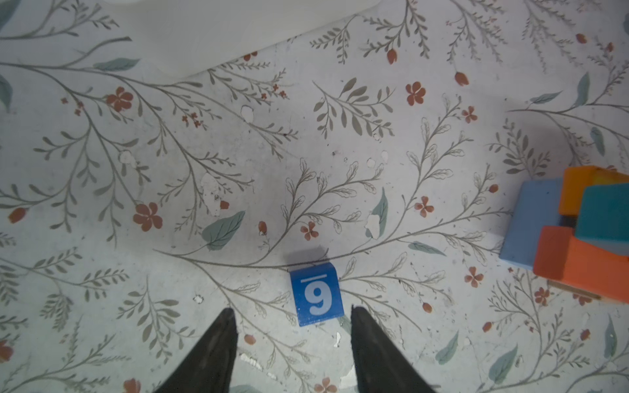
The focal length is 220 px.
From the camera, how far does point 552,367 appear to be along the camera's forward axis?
6.59 inches

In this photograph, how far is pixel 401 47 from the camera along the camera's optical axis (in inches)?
6.50

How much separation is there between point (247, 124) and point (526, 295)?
24.1cm

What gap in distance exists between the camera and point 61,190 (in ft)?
0.471

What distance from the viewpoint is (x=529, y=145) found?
0.562 ft

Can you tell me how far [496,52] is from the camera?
0.171 m

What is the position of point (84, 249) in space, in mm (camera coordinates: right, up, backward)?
(-138, -34, -144)

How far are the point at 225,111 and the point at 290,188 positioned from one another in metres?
0.067

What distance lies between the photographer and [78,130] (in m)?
0.146

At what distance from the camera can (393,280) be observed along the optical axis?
0.160 metres

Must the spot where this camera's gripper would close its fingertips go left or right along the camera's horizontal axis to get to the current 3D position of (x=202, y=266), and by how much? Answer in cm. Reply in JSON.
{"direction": "left", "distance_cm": 6.3}

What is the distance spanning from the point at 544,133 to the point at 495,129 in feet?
0.134

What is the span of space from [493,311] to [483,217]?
0.218 feet

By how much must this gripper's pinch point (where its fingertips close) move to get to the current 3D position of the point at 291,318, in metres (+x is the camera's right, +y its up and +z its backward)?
(-0.002, -0.030, -0.059)

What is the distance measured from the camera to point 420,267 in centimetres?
16.2

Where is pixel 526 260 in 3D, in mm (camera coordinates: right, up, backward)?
(157, -42, -149)

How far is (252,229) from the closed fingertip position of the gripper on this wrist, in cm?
7.1

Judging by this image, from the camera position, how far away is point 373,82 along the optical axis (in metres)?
0.163

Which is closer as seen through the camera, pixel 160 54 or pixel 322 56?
pixel 160 54

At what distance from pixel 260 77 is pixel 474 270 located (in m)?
0.206

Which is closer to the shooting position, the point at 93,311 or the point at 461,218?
the point at 93,311

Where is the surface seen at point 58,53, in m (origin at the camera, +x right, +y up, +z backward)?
(-0.158, 0.088, -0.146)

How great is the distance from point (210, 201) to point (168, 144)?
4.6cm

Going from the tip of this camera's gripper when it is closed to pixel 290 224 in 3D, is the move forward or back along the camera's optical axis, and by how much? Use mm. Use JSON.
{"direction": "forward", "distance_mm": 61}

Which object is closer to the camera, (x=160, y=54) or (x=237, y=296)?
(x=160, y=54)
